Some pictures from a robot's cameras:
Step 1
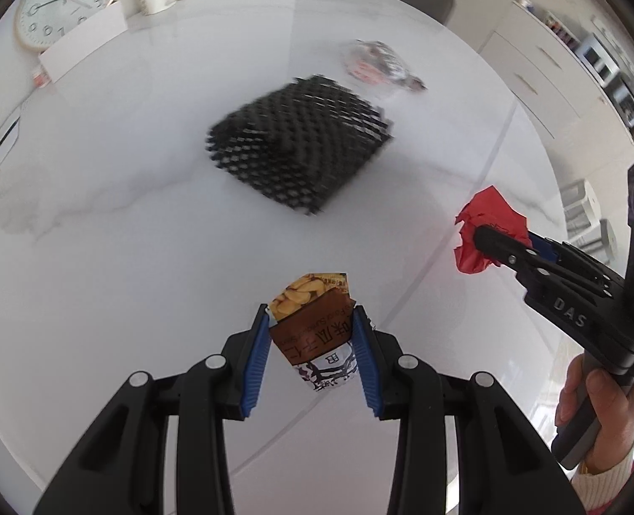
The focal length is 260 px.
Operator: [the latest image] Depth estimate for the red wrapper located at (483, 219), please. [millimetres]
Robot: 156 mm.
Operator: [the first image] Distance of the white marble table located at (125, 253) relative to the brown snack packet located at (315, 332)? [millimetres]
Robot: 171 mm.
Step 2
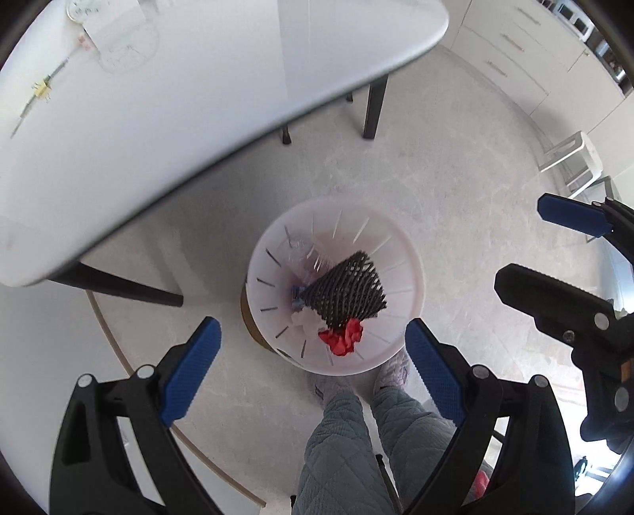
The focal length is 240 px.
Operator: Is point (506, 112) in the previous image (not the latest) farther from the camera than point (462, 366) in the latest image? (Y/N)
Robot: Y.
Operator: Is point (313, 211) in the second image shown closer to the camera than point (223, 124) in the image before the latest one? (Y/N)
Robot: N.
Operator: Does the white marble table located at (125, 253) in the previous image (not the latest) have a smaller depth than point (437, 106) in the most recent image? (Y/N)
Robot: Y.
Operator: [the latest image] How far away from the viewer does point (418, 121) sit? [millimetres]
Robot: 981 mm.
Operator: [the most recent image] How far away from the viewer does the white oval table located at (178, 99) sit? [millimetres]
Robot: 118 mm.
